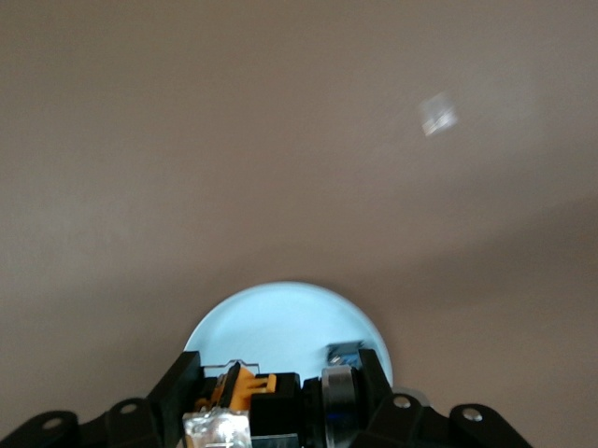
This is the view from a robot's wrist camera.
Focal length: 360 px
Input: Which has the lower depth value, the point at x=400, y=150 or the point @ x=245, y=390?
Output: The nearer one is the point @ x=245, y=390.
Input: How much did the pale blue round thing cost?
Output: Can't tell from the photo.
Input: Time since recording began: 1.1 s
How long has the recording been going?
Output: 1.1 s
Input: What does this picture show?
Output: A pale blue round object and a small clear, shiny piece sit on a plain brownish surface, with black, orange and metallic gripper parts along the bottom edge.
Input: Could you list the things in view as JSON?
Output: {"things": ["pale blue round object", "small clear shiny piece", "black gripper parts with screws", "orange part", "clear block-like piece near the gripper", "brownish surface"]}
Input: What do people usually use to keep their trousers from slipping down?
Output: A belt
